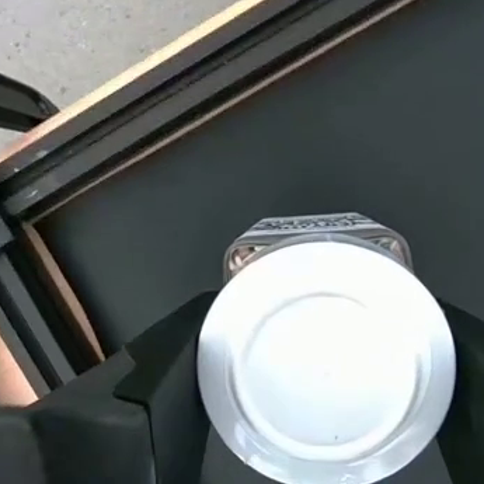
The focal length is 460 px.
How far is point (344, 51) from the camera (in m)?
0.169
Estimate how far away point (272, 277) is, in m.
0.081
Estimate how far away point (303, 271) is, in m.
0.080
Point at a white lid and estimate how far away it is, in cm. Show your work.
Position in the image: (326, 368)
Opposite edges: (198, 364), (453, 364)
Apparent size = 453 - 198 = 255 px
Real size ~ 4.5 cm
Depth = focal length * real size / apparent size = 460 * 4.5 / 255 = 8.1 cm
